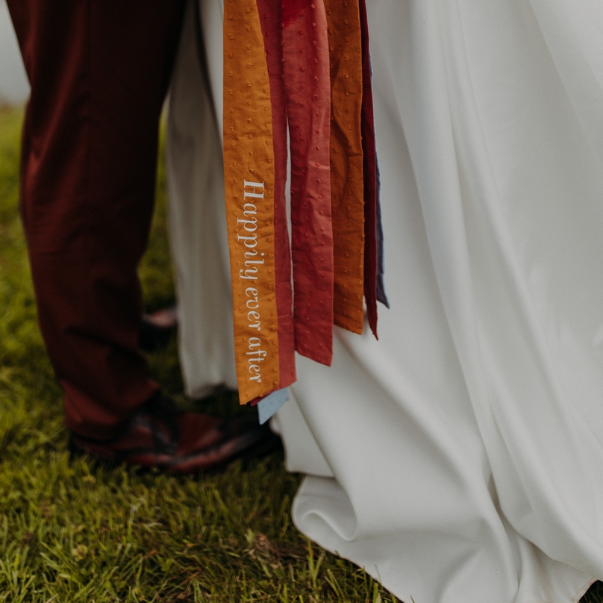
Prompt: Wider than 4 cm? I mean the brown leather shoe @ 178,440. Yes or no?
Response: Yes

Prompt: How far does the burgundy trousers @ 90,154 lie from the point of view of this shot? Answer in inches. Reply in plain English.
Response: From where the picture was taken, the burgundy trousers @ 90,154 is about 55.2 in away.

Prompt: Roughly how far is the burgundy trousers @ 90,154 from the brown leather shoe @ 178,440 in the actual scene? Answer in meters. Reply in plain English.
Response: The brown leather shoe @ 178,440 lies at a distance from the burgundy trousers @ 90,154 of about 0.450 m.

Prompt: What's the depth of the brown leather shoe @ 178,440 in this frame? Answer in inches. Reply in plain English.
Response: The estimated depth of the brown leather shoe @ 178,440 from the camera is 61.1 in.

